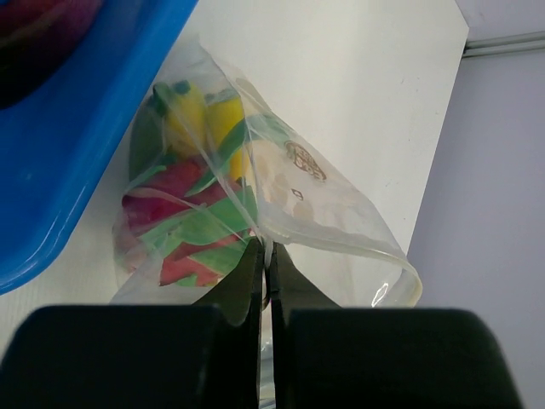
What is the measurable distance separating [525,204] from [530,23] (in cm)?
37.2

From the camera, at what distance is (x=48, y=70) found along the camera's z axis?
0.749 feet

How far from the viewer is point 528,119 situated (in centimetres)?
71.0

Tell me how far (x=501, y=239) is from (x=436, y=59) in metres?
0.409

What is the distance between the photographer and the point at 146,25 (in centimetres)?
18.5

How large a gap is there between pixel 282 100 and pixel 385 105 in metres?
0.252

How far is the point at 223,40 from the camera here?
35.0cm

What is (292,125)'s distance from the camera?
0.441m

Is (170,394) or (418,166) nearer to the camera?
(170,394)

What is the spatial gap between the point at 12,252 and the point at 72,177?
0.158 ft

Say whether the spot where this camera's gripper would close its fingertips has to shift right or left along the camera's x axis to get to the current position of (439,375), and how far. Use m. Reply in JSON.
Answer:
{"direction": "right", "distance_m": 0.017}

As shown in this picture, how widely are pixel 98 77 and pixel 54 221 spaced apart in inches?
3.51

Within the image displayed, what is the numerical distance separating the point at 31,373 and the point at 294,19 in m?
0.456

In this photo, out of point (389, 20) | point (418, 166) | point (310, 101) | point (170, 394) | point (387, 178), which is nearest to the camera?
point (170, 394)

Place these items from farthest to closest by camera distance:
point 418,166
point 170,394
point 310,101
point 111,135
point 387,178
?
point 418,166 > point 387,178 > point 310,101 > point 111,135 > point 170,394

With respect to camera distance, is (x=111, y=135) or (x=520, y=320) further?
(x=520, y=320)

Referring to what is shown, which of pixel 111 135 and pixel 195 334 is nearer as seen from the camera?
pixel 195 334

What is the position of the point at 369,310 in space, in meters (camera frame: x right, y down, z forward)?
(0.010, 0.011, 0.034)

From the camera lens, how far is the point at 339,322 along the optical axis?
0.108 ft

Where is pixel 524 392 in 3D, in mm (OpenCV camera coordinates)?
(488, 360, 642)

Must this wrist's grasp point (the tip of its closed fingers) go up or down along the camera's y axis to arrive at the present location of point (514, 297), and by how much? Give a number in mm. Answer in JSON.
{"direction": "down", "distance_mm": 167}

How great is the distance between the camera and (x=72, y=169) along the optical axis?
0.568ft

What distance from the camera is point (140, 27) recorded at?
187 mm

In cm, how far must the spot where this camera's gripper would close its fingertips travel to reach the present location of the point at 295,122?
32.5

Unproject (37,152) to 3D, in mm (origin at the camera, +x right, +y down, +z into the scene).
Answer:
(-148, -35, 205)

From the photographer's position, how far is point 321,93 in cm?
46.8

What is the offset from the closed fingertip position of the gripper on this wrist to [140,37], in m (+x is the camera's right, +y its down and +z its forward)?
(-0.072, -0.115, 0.034)
